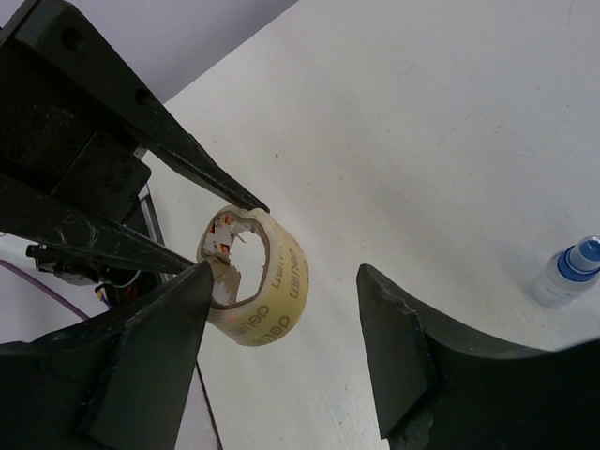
Determine the left-right offset of the tan tape roll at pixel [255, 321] from the fingertips. (Unit: m) Answer in JSON. Positive means left. Answer: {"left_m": 0.01}
